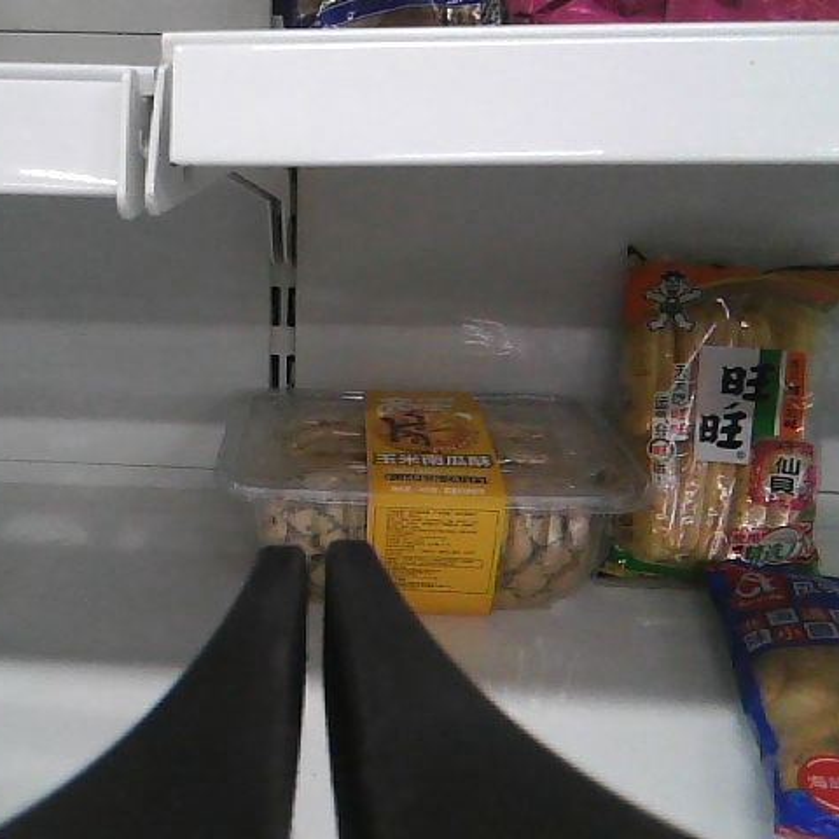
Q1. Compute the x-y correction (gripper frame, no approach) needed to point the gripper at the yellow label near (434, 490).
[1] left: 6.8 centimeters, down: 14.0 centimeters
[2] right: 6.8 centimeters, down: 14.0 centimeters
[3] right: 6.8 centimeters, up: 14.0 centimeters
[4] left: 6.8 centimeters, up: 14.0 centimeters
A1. 2

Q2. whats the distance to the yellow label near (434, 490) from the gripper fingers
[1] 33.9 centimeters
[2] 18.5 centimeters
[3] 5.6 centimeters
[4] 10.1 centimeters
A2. 1

